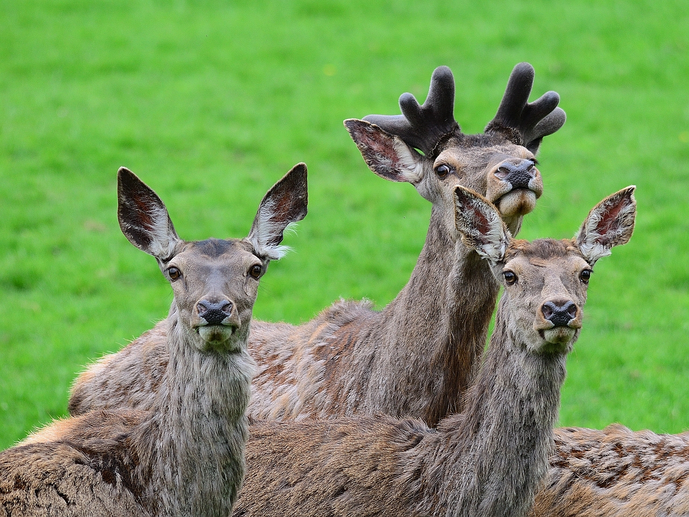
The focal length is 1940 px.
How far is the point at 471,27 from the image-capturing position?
3591 centimetres

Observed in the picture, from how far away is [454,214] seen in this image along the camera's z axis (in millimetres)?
12812

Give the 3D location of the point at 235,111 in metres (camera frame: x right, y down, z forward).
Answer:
(-1.78, -2.40, 31.56)

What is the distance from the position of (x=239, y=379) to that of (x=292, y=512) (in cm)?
127

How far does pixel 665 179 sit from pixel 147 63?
10.4m

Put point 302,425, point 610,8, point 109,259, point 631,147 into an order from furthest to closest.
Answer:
point 610,8, point 631,147, point 109,259, point 302,425

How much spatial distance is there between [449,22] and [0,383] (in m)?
19.2

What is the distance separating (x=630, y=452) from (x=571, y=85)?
67.7 ft

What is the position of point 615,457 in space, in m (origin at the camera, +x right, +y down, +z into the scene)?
(1.78, 1.30, 12.68)

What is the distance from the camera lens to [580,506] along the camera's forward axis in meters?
12.5

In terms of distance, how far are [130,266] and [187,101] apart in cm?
850

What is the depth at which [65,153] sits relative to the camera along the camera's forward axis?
28859 millimetres

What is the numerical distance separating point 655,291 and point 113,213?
7775mm

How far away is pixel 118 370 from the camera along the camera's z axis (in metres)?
16.5

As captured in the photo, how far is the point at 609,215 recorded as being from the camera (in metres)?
12.2

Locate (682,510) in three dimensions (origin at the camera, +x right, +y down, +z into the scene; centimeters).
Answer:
(202, 150, 1157)

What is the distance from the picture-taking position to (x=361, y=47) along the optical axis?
35031 mm

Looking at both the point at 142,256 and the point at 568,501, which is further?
the point at 142,256

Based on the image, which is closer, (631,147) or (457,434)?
(457,434)

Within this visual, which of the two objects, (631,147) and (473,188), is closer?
(473,188)

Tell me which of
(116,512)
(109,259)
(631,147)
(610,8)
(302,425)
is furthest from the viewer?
(610,8)

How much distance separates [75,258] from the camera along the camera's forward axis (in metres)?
24.2

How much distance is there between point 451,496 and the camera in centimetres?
1153
